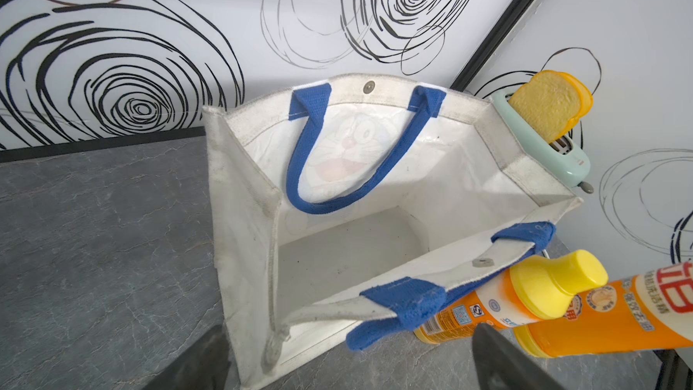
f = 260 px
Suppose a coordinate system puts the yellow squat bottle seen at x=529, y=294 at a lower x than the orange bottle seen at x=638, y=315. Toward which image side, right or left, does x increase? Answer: right
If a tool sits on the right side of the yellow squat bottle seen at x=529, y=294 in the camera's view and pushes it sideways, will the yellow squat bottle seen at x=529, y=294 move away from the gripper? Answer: no
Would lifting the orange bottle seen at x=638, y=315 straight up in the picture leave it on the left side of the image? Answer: no
